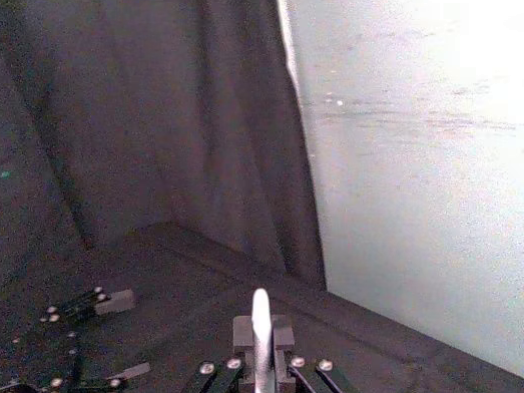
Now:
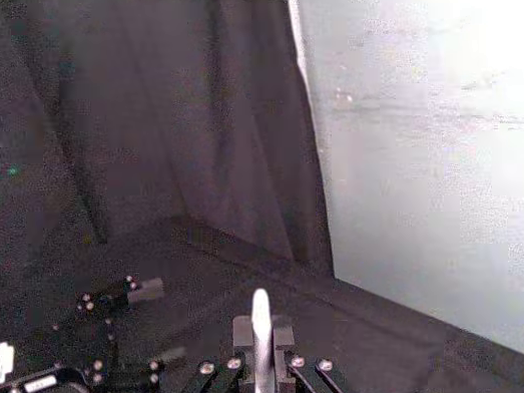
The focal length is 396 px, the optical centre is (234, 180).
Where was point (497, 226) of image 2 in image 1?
[489, 234]
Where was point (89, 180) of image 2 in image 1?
[74, 185]
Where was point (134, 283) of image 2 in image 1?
[103, 294]
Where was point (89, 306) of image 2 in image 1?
[54, 318]
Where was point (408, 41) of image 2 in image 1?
[398, 45]
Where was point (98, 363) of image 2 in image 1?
[56, 380]
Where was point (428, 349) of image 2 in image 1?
[412, 364]
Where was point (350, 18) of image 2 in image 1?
[340, 21]
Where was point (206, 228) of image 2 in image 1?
[193, 234]
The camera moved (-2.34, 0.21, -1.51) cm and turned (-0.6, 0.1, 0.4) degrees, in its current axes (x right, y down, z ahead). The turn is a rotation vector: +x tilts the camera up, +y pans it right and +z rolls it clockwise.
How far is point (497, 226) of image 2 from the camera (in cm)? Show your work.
Same point in image 1: (489, 234)
Lens distortion: small
With the camera's turn undone = (489, 234) rotated by (0.6, -0.1, -0.4) degrees = (488, 228)
Shift in x = 488 - 497 = -9 px, too small to triangulate
Depth: about 63.3 cm
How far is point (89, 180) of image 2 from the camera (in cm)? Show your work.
Same point in image 1: (74, 185)
Lens distortion: small
With the camera's turn undone = (74, 185) rotated by (0.6, -0.1, -0.4) degrees = (73, 182)
Shift in x = 73 - 89 = -16 px
Pixels from centre = 73 - 234 = -161 px
Depth = (focal length * move right - pixels from centre * move ahead) / shift = (396 * (-2.34) - (-161) * (-1.51)) / (-16) = (-926.64 - 243.11) / (-16) = -1169.75 / (-16) = 73.1 cm
